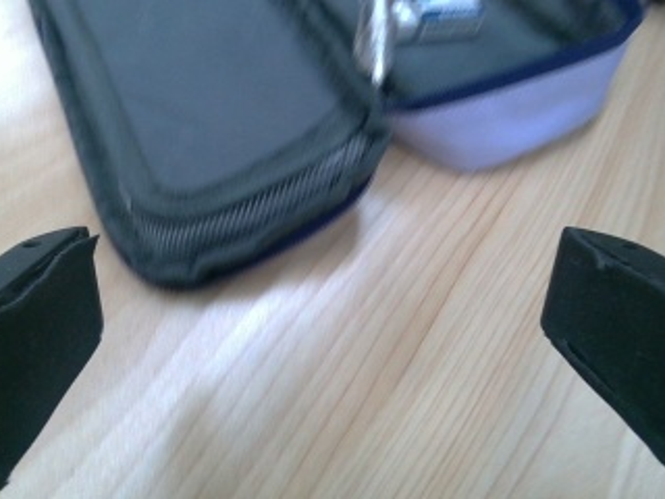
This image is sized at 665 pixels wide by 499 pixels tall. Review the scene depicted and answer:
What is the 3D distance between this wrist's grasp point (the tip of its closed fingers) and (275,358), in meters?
0.052

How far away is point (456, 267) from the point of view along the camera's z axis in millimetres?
171

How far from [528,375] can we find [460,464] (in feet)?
0.127

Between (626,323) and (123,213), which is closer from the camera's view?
(626,323)

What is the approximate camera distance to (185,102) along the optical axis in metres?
0.167

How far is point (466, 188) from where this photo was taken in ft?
0.622

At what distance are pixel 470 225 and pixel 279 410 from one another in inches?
3.97

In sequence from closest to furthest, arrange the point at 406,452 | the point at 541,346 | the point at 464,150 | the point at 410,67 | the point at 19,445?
the point at 19,445 → the point at 406,452 → the point at 541,346 → the point at 464,150 → the point at 410,67

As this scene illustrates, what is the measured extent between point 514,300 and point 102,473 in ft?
0.478

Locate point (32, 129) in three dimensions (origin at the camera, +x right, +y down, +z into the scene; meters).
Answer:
(-0.126, -0.050, 0.178)

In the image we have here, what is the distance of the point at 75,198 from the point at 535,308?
0.175 m

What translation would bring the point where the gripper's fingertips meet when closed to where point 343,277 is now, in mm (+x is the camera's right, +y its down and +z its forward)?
(4, 8, 51)

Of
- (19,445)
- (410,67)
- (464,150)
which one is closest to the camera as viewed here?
(19,445)

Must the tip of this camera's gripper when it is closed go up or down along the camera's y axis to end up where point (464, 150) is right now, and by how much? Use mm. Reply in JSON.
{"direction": "up", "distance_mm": 41}

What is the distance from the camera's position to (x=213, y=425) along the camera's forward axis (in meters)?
0.135

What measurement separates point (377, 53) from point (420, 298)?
0.112 m

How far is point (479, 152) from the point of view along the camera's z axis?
0.605 feet

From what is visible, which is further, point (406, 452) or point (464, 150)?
point (464, 150)

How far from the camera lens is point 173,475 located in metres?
0.127

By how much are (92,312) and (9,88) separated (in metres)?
0.163

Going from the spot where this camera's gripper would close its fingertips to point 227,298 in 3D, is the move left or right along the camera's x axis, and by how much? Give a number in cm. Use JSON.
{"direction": "left", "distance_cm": 3.6}

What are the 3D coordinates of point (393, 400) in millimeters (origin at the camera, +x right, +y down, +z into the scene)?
(19, 48, 145)

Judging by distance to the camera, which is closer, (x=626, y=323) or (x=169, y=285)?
(x=626, y=323)

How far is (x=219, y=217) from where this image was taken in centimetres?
14.7

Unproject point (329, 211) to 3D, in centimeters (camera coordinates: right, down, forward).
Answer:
(-0.1, -1.3, 15.3)

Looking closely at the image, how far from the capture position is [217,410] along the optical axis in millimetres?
137

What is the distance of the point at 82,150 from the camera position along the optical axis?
0.164 metres
